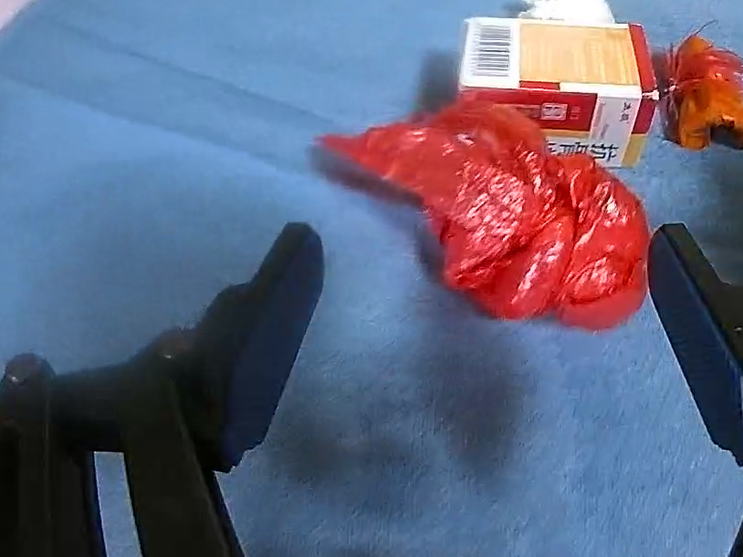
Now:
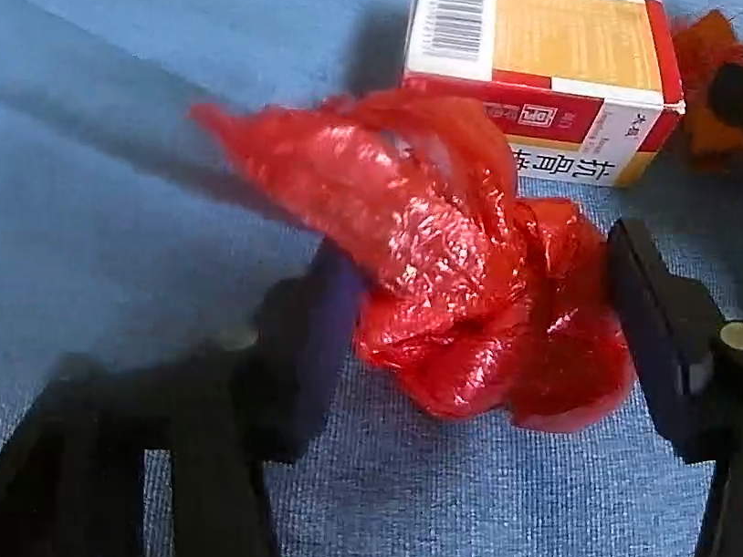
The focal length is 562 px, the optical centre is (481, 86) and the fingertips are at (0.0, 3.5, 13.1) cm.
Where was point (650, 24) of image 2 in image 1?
[632, 41]
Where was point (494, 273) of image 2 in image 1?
[532, 209]
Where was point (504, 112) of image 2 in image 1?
[530, 110]
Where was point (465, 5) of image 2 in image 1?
[498, 41]
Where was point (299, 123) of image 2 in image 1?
[391, 130]
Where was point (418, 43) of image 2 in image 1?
[467, 68]
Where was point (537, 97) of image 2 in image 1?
[551, 97]
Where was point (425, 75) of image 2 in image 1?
[474, 88]
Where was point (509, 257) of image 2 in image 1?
[543, 198]
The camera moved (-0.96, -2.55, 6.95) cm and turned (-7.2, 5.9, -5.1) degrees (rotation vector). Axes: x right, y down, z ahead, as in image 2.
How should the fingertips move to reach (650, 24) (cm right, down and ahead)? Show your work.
Match in image 1: (632, 41)
Lens distortion: small
Without the rotation = (632, 41) rotated by (7.2, -5.9, 5.1) degrees = (580, -18)
Parallax in x = 580 - 650 = -70 px
Pixels from centre = 580 - 481 = 99 px
Depth = (focal length * move right - pixels from centre * move ahead) / parallax = (562 * (-0.96) - 99 * 6.95) / (-70) = (-539.52 - 688.05) / (-70) = -1227.57 / (-70) = 17.5 cm
Right of the camera ≈ 5.5 cm
Down from the camera ≈ -2.0 cm
Offset = (right, down, depth) - fingertips = (5.5, -2.0, 17.5) - (0.0, 3.5, 13.1) = (5.5, -5.5, 4.4) cm
Is that point where the fingertips would close? no
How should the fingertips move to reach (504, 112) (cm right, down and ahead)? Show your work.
Match in image 1: (530, 110)
Lens distortion: small
Without the rotation = (530, 110) rotated by (7.2, -5.9, 5.1) degrees = (473, 41)
Parallax in y = 41 - 112 = -71 px
Pixels from centre = 41 - 86 = -45 px
Depth = (focal length * move down - pixels from centre * move ahead) / parallax = (562 * (-2.55) - (-45) * 6.95) / (-71) = (-1433.1 - (-312.75)) / (-71) = -1120.35 / (-71) = 15.8 cm
Right of the camera = (x - centre x) * depth / focal length = (504 - 481) * 15.8 / 562 = 0.6 cm
Down from the camera = (y - centre y) * depth / focal length = (112 - 86) * 15.8 / 562 = 0.7 cm
Offset = (right, down, depth) - fingertips = (0.6, 0.7, 15.8) - (0.0, 3.5, 13.1) = (0.6, -2.8, 2.7) cm
Is that point where the fingertips would close? no
